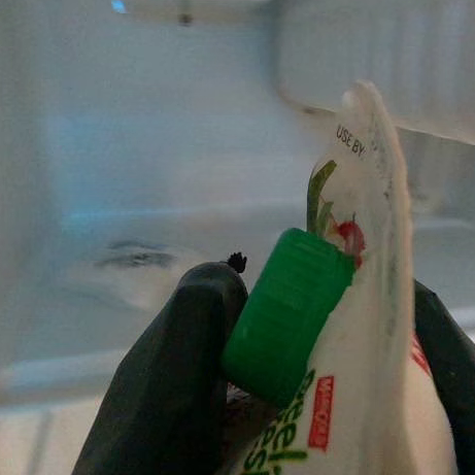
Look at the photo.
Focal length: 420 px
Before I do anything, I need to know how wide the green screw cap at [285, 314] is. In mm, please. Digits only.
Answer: 13
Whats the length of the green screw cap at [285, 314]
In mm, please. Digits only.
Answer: 28
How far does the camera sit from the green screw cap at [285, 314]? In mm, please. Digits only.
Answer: 68
